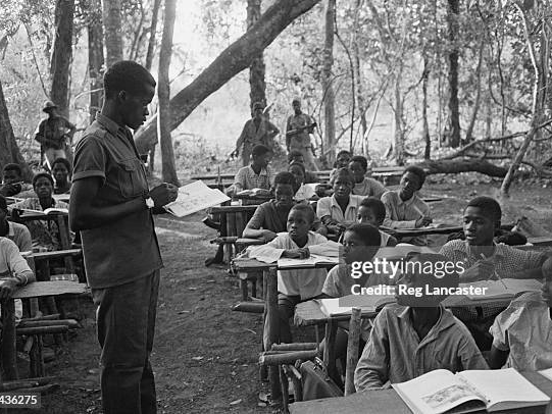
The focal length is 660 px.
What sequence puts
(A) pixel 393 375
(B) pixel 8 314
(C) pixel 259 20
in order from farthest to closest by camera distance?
1. (C) pixel 259 20
2. (B) pixel 8 314
3. (A) pixel 393 375

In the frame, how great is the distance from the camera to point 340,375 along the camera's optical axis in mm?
3538

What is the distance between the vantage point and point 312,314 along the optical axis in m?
3.22

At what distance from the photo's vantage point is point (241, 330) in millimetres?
5632

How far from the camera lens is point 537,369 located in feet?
9.15

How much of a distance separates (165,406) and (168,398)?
0.12m

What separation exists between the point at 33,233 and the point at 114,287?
4.35 meters

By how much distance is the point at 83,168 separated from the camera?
2.72 metres

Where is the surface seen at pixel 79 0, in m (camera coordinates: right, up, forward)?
(-3.90, 4.09, 13.12)

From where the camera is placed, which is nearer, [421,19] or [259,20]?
[259,20]

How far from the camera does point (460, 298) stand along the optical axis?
3274 millimetres

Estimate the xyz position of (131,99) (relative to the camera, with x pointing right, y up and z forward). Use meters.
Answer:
(-0.62, 0.46, 2.86)

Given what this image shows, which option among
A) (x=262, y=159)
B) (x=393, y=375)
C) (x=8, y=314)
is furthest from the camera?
(x=262, y=159)

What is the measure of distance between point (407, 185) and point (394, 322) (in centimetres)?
377

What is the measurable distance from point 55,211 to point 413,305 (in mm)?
4375

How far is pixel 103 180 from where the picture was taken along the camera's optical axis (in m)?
2.76

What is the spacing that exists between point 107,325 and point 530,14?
8732mm

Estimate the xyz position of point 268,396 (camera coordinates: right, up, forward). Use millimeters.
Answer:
(-46, -1226, 4282)

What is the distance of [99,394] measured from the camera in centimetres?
446

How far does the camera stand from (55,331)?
13.6 ft

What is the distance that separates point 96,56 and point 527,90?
9.58 metres

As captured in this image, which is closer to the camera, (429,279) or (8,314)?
(429,279)
